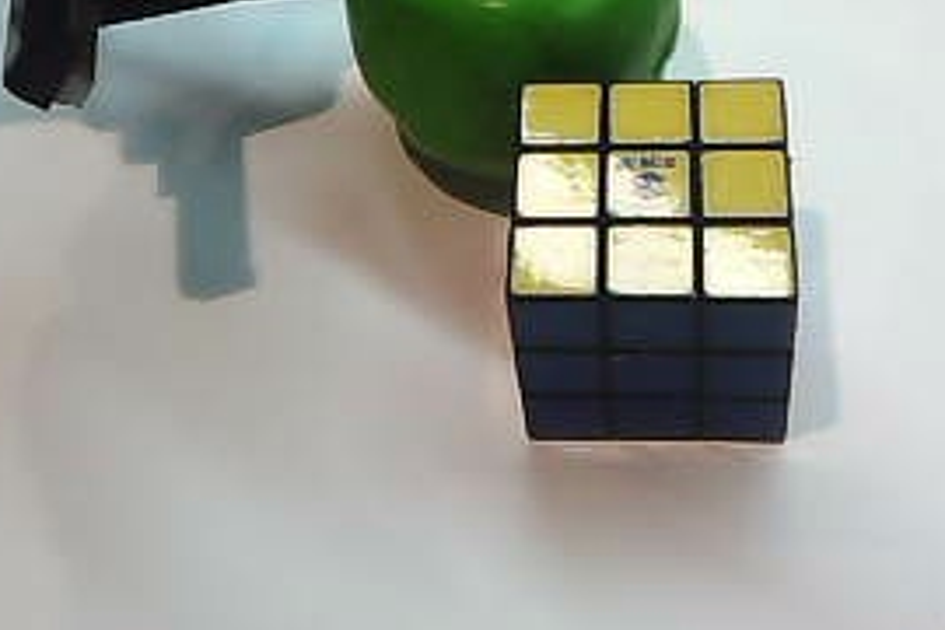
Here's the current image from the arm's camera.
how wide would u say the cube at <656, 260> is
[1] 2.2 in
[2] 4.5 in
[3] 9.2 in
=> 1
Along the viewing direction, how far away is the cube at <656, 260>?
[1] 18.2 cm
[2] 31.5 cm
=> 2
